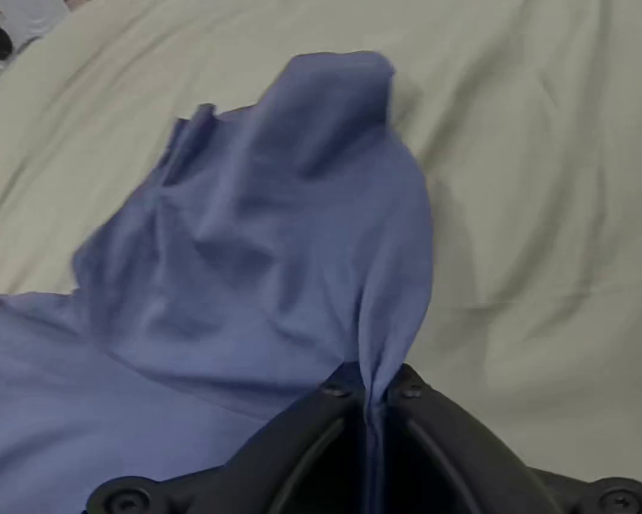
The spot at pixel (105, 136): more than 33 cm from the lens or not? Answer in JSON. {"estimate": false}
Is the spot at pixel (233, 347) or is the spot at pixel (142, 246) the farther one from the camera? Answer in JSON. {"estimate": "spot at pixel (142, 246)"}
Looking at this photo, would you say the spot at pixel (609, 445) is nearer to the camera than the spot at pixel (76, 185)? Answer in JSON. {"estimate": true}
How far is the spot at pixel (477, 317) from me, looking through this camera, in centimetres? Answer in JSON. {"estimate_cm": 12.6}
